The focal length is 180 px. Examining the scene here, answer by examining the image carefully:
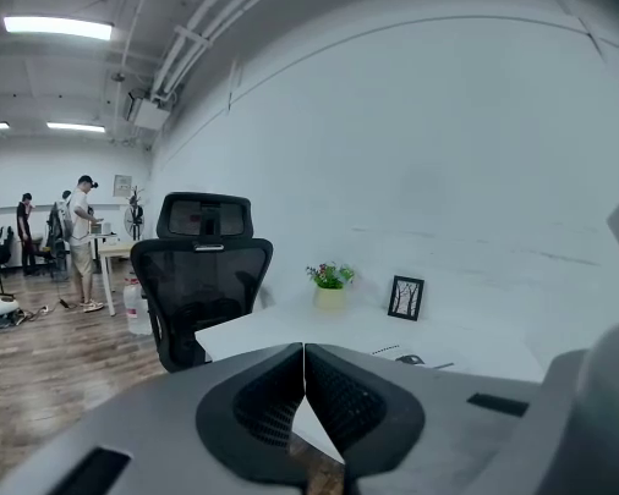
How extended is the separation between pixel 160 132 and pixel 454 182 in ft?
18.639

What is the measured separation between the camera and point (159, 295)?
569 mm

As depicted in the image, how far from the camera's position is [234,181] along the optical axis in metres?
1.377

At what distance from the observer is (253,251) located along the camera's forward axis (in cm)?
70.8

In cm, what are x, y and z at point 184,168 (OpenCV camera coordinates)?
(-173.6, -112.7, 216.8)

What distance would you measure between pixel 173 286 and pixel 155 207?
4204 mm

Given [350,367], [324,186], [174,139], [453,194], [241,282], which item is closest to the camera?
[350,367]

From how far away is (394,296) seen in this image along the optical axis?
2.153 ft

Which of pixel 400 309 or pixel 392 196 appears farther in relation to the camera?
pixel 392 196

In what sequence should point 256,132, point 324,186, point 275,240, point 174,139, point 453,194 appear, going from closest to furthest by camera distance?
point 453,194 < point 324,186 < point 275,240 < point 256,132 < point 174,139

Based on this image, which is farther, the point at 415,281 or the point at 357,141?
the point at 357,141

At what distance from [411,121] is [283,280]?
1011 mm

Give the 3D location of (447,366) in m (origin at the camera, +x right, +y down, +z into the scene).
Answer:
(0.347, 0.293, 0.352)

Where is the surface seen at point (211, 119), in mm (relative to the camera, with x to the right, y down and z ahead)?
(-1084, -1449, 1680)

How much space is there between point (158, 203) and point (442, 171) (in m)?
4.562

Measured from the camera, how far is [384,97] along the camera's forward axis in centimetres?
67.1

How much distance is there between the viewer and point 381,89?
676 millimetres

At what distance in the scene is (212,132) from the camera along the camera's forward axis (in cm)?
165.7

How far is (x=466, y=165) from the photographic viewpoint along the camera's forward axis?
52.1 centimetres

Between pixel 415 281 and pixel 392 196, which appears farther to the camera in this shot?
pixel 392 196

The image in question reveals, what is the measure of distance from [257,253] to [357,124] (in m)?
0.740

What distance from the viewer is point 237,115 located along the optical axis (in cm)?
135.8

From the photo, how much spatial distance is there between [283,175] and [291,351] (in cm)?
107.9
